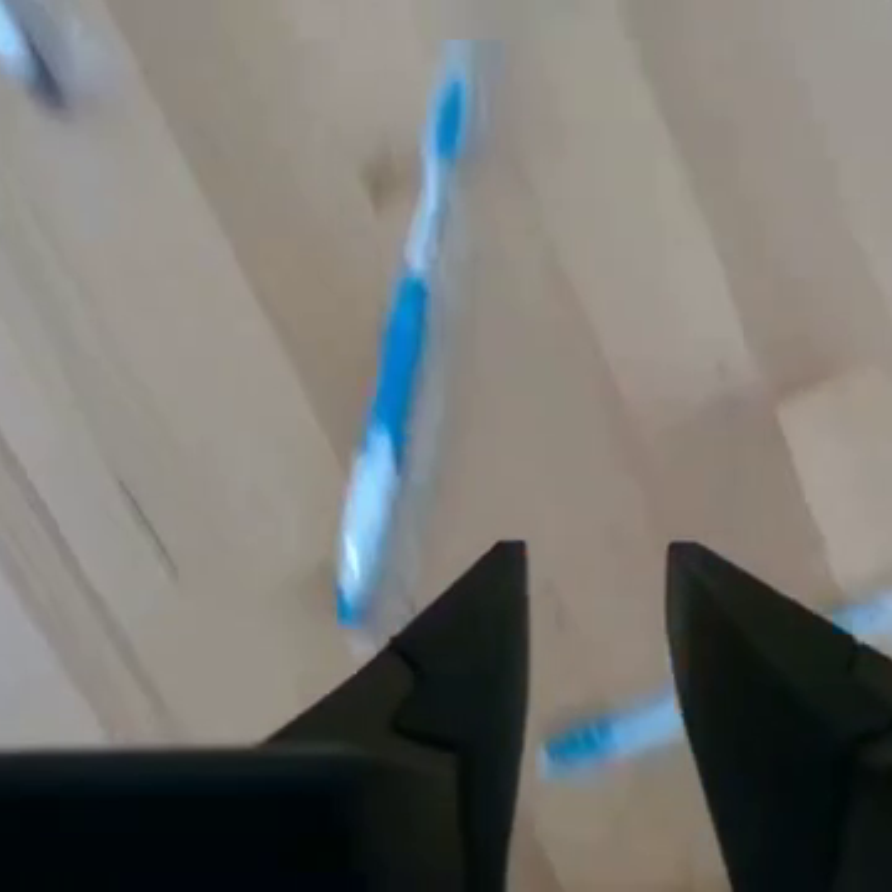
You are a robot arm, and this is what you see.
[request] if the hand moves 30 cm straight ahead, does it still fall short of the wrapped blue toothbrush at (392, 400)
[reply] No
[request] left or right to line up w/ the wrapped blue toothbrush at (392, 400)?
[reply] For the wrapped blue toothbrush at (392, 400), it's left.
